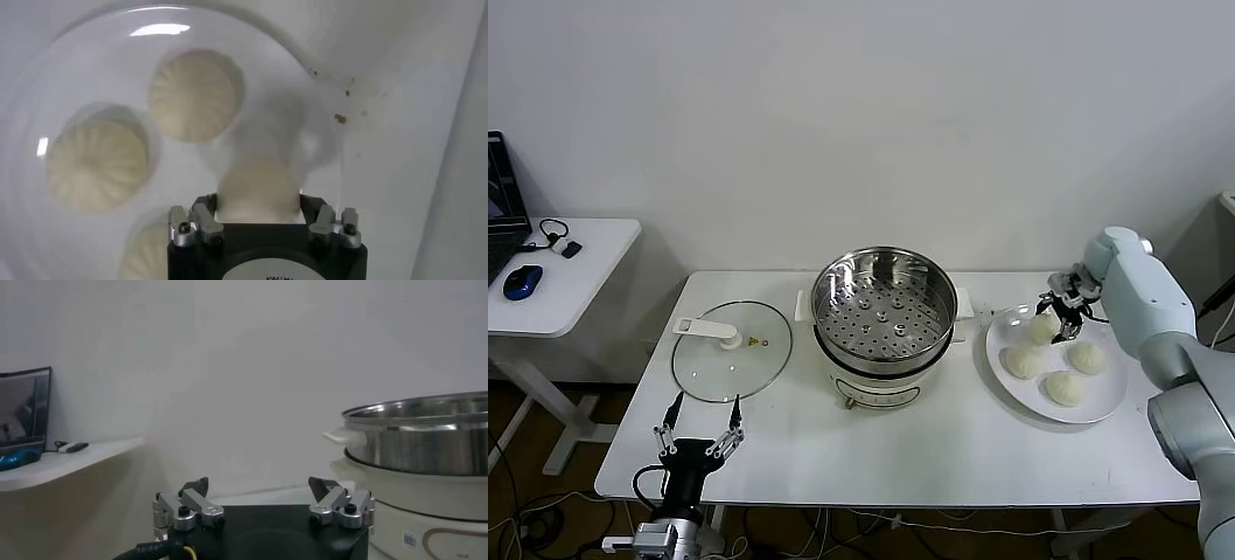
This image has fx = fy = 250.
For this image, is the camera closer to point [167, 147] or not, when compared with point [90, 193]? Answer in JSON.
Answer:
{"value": false}
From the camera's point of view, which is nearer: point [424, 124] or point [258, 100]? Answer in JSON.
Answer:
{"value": "point [258, 100]"}
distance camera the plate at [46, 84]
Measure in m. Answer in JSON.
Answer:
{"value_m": 0.210}
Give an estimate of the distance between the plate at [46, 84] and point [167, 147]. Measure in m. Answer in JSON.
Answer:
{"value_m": 0.112}
